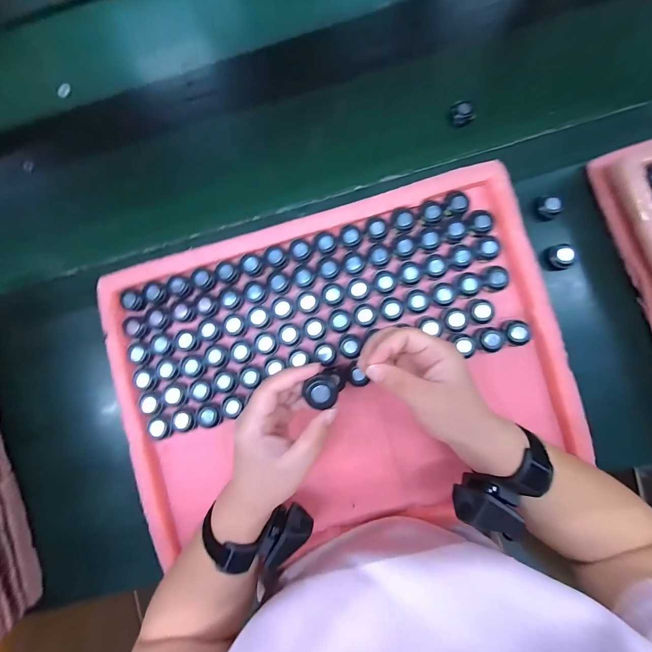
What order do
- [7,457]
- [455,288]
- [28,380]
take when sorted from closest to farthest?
1. [455,288]
2. [7,457]
3. [28,380]

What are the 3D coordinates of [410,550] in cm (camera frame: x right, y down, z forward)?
(7.5, 20.0, 25.5)

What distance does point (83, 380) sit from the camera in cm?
48.1

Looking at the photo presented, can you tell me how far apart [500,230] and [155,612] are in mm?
542

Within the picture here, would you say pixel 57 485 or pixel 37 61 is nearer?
pixel 57 485

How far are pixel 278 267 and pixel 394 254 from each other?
0.14m

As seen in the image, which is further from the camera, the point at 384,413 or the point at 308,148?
the point at 308,148

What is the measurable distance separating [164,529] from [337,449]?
0.725ft

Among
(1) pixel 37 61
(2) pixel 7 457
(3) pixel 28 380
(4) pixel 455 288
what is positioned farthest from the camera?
(1) pixel 37 61

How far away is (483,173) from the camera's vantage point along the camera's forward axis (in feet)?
1.08

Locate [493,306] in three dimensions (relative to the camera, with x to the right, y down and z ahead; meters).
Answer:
(0.191, -0.022, 0.327)

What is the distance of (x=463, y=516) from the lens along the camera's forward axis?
246 millimetres

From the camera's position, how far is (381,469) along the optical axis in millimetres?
337

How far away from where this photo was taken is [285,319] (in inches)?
13.45

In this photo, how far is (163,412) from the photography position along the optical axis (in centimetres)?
34.3

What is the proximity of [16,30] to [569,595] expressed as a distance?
3.324 ft

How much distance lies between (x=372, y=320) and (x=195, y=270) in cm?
21.6

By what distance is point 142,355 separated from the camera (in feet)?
1.13

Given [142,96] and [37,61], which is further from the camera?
[37,61]

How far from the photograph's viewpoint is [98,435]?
0.48 m

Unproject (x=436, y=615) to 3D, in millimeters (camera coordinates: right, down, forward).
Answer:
(81, 213, 211)

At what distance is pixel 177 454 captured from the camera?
1.181 ft

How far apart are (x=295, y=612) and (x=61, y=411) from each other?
17.67 inches
